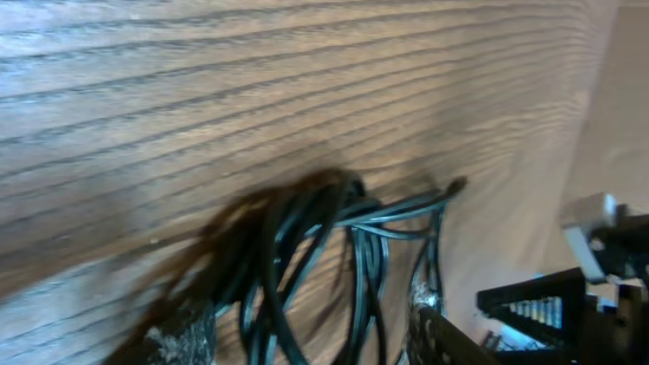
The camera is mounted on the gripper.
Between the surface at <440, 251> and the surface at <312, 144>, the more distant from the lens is the surface at <440, 251>.
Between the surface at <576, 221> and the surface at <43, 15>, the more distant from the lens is the surface at <576, 221>.
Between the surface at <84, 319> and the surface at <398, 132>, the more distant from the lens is the surface at <398, 132>.
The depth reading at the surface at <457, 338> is 7.2 centimeters.
